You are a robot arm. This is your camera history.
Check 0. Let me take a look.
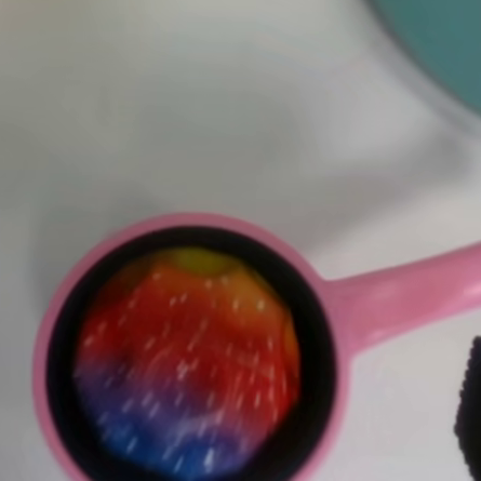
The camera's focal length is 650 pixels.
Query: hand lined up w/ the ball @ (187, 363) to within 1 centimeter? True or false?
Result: False
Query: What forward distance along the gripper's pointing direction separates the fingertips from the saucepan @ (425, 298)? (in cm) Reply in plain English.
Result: The axial distance from the jaws to the saucepan @ (425, 298) is 5.1 centimeters.
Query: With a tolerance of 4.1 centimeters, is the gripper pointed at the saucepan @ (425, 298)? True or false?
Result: False
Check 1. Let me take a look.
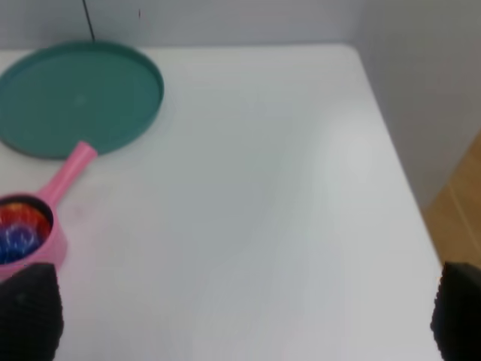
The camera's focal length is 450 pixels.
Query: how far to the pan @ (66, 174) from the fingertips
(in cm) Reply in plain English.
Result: Distance from the fingertips to the pan @ (66, 174): 39.3 centimeters.
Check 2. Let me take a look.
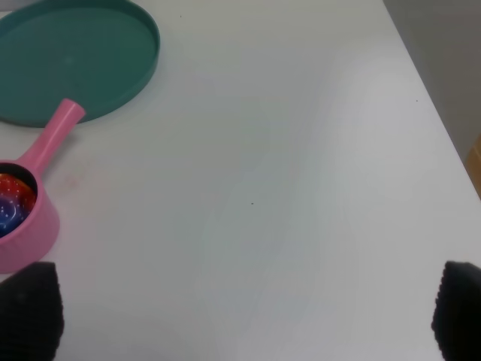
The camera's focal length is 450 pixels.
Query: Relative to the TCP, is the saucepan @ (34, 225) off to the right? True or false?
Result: False
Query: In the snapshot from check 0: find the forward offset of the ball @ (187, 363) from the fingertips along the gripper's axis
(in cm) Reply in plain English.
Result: The remaining forward travel before the fingers are even with the ball @ (187, 363) is 4.0 centimeters.
